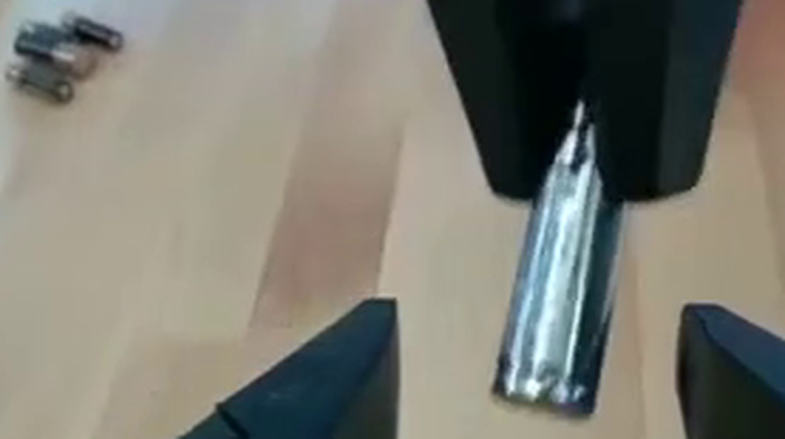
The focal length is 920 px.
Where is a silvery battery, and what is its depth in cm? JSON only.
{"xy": [559, 281], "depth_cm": 9.1}
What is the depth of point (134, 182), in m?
0.399
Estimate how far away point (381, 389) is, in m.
0.091
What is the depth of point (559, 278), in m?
0.092
